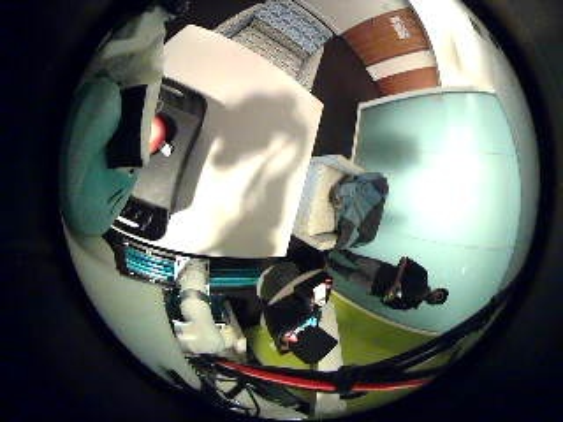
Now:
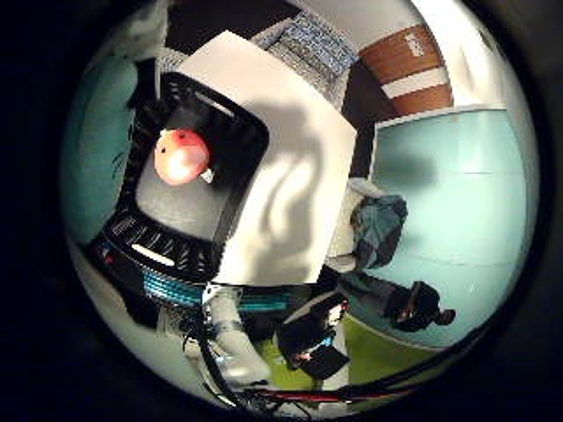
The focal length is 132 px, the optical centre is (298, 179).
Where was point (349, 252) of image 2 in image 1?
[330, 229]
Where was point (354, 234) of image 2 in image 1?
[334, 212]
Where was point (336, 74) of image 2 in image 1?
[310, 53]
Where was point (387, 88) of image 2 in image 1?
[372, 70]
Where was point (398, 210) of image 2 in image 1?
[379, 187]
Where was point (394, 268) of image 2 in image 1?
[379, 246]
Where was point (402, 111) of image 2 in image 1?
[386, 92]
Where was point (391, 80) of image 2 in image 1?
[375, 61]
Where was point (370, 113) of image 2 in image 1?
[352, 93]
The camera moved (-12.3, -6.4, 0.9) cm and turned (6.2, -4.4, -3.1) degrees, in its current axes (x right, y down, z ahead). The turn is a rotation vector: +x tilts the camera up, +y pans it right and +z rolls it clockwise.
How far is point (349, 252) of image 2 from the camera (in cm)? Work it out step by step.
Same point in image 1: (330, 229)
Lens distortion: too large to triangulate
Depth ≈ 117.3 cm
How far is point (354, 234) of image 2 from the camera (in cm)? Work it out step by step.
Same point in image 1: (334, 212)
Lens distortion: too large to triangulate
Depth ≈ 121.6 cm
